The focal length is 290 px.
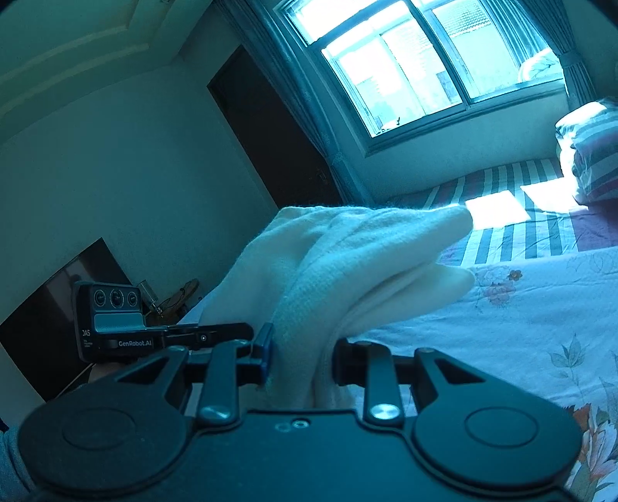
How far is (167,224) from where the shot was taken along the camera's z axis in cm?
234.3

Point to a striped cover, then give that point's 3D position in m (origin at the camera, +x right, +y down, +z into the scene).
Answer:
[522, 232], at (0.890, -0.128, 0.913)

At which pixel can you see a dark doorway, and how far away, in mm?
[270,135], 2508 mm

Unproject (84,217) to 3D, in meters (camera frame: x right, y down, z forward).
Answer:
(-1.804, -0.381, 1.868)

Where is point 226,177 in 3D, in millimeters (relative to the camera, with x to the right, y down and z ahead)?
(-761, -876, 2751)

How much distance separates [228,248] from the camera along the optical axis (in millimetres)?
2708

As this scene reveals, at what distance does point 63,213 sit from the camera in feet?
5.725

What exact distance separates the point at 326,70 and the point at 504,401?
2.419m

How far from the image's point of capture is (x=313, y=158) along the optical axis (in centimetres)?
237.1

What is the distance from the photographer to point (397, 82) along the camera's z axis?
1.719 meters

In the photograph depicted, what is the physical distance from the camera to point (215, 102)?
2687mm

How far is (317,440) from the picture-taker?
5.7cm

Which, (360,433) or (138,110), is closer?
(360,433)

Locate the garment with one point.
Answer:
(348, 255)

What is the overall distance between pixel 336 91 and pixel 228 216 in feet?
5.046

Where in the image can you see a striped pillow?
[591,158]

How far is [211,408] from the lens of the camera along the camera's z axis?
6.3 centimetres

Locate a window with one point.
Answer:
(417, 66)

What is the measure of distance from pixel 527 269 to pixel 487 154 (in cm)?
156.7

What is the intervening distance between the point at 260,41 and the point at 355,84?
840mm

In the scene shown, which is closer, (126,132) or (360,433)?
(360,433)

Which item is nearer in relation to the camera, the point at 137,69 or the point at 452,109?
the point at 452,109
